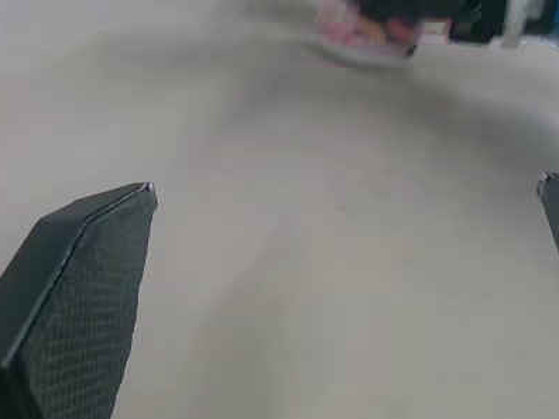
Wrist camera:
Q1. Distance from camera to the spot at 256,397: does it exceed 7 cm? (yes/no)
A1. Yes.

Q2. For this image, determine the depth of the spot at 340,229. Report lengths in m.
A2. 0.234 m.

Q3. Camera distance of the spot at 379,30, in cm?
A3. 36.2 cm.

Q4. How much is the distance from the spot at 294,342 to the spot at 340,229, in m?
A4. 0.066 m.

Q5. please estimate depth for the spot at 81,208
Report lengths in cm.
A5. 8.1 cm.

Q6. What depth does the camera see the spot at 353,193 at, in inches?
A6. 10.1 in.

